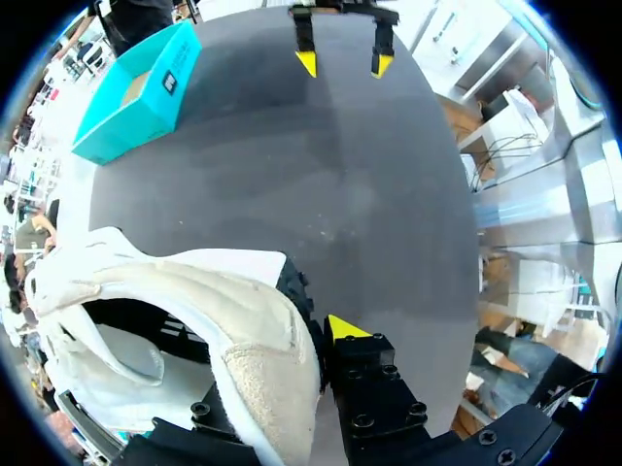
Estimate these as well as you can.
The range from the camera to the surface at (407, 300) is 330 mm.
distance from the surface at (444, 187) to the surface at (463, 256) is roughly 148 mm
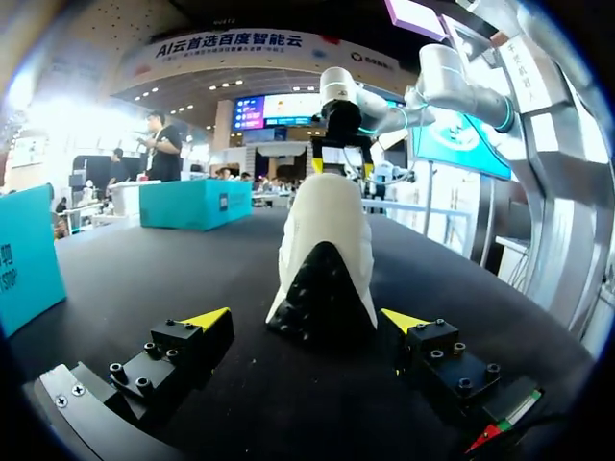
The range from the camera to the surface at (364, 243) is 136 mm.
distance from the surface at (364, 243) to the surface at (378, 310) is roughly 96 mm
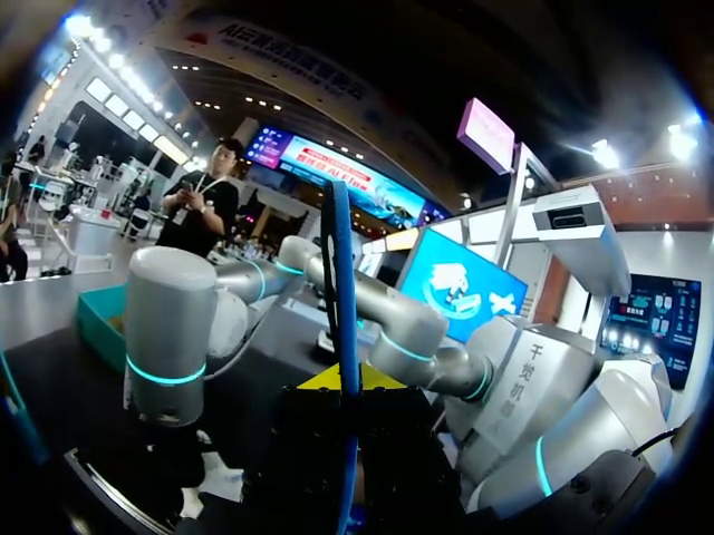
The range from the camera to the surface at (492, 235) is 3091 mm.
distance from the surface at (491, 307) to the surface at (492, 235) is roughly 1975 mm
